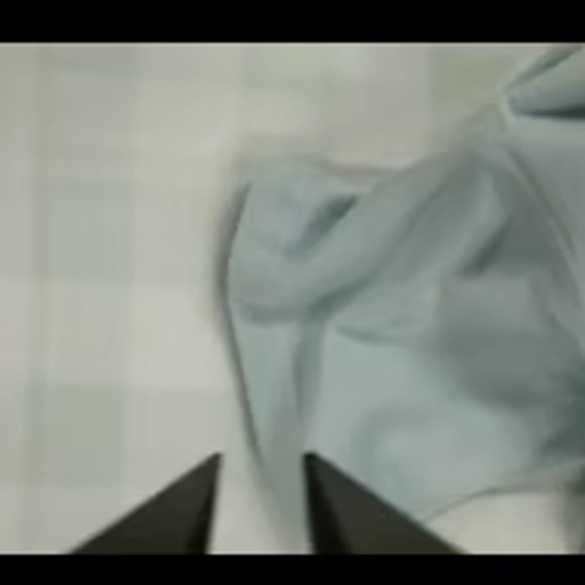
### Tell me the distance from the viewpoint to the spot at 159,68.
I'd estimate 0.296 m.

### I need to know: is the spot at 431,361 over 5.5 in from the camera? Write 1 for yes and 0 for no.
1

